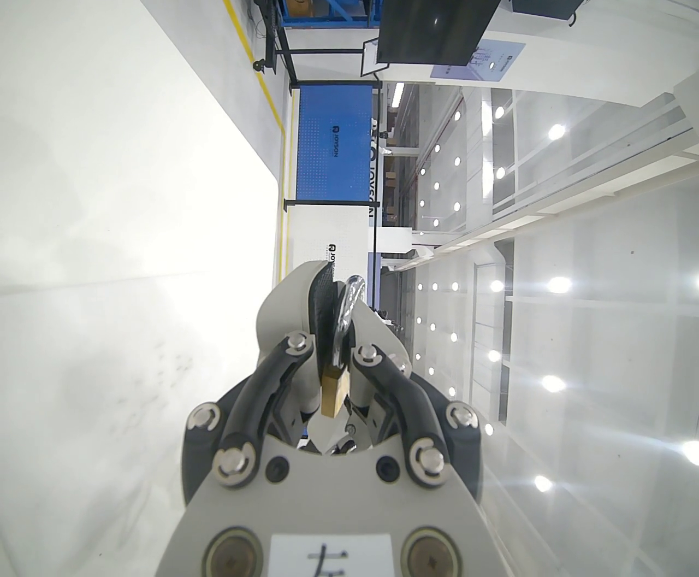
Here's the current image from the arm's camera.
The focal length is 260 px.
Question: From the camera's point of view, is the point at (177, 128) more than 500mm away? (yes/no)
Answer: No

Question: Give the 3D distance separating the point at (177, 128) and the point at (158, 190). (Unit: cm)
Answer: 7.8cm or so.

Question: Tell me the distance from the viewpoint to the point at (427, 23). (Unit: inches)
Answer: It's roughly 65.5in from the lens.

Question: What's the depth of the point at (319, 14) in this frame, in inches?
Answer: Depth: 79.1in.

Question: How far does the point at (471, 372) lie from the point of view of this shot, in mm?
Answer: Somewhere near 7496mm.

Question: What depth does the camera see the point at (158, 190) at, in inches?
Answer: About 9.8in.

